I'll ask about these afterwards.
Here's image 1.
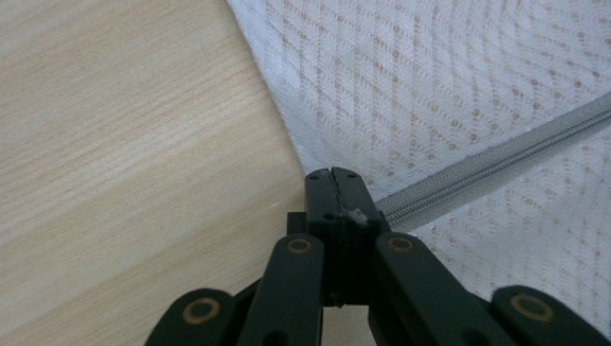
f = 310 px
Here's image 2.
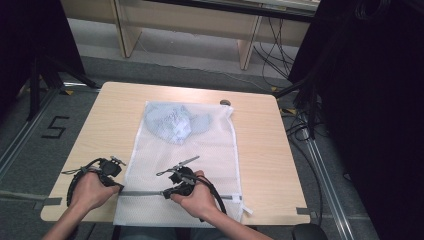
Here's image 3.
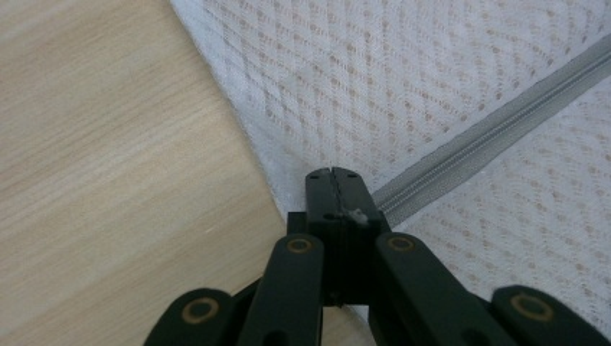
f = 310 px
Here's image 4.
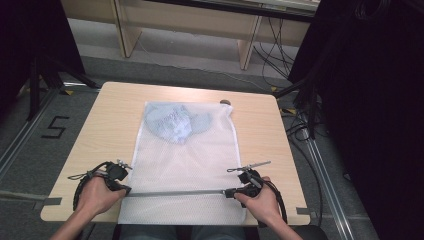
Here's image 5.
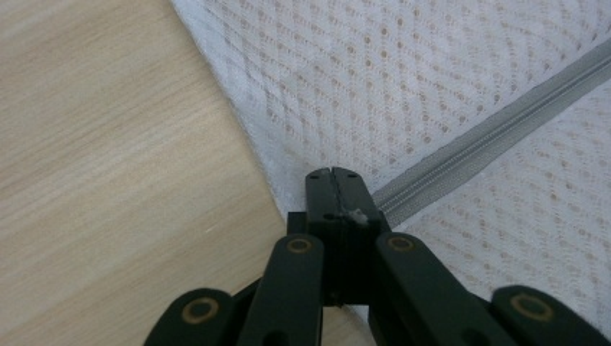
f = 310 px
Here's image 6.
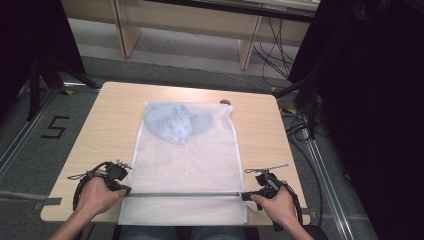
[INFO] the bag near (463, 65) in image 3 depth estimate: 12.5cm
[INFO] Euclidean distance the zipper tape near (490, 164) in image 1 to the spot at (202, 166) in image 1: 10.9cm
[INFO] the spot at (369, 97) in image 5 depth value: 12.1cm
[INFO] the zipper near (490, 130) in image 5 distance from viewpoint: 12.6cm
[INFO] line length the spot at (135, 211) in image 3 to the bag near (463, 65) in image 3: 13.6cm
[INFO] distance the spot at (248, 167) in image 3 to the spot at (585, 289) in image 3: 13.9cm
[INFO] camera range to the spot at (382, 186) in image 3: 11.4cm
